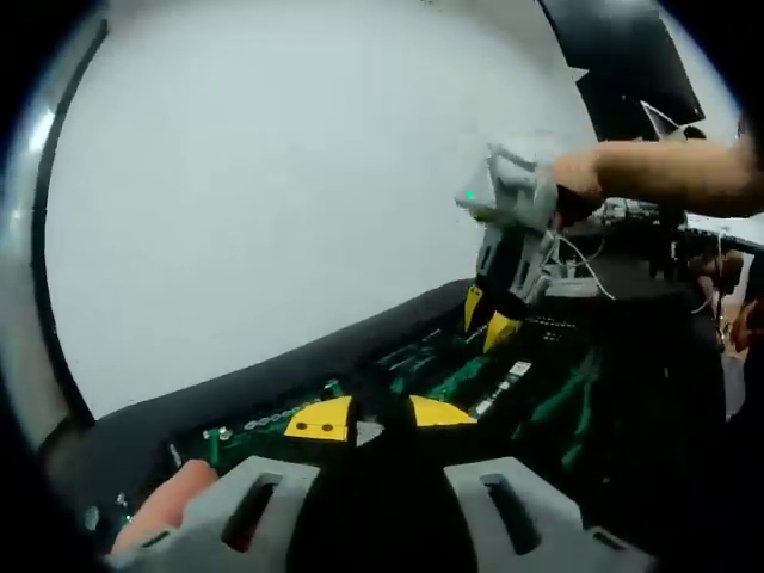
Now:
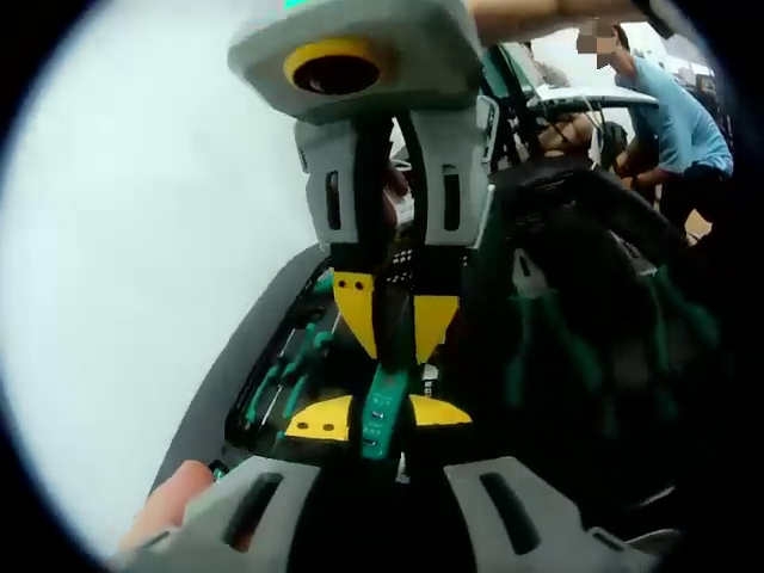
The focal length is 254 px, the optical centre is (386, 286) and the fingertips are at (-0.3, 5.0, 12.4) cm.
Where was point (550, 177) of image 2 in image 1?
[651, 294]
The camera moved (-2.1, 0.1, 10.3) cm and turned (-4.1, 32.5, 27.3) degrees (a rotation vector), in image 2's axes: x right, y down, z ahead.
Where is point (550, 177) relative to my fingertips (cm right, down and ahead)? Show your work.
Match in image 1: (651, 294)
Lens distortion: too large to triangulate
Depth ≈ 21.4 cm
Right of the camera ≈ 17.8 cm
Down from the camera ≈ -11.8 cm
From the fingertips = (right, down, depth) - fingertips = (17.8, -11.8, 21.4) - (-0.3, 5.0, 12.4) = (18.1, -16.8, 9.0) cm
Between the fingers? no
